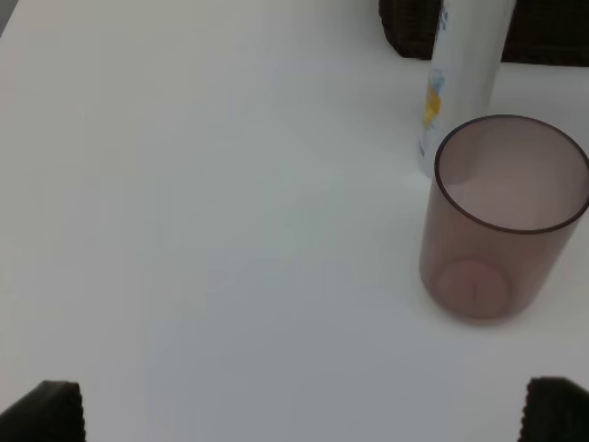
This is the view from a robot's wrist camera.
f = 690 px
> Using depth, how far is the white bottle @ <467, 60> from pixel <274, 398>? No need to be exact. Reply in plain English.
roughly 194 millimetres
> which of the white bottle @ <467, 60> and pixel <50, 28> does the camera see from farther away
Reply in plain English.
That's pixel <50, 28>.
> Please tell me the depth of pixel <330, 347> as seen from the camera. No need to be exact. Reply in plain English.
The camera is 357 millimetres from pixel <330, 347>.
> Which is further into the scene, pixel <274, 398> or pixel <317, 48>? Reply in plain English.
Pixel <317, 48>, I'd say.
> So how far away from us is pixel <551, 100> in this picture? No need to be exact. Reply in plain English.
I'd say 461 millimetres.
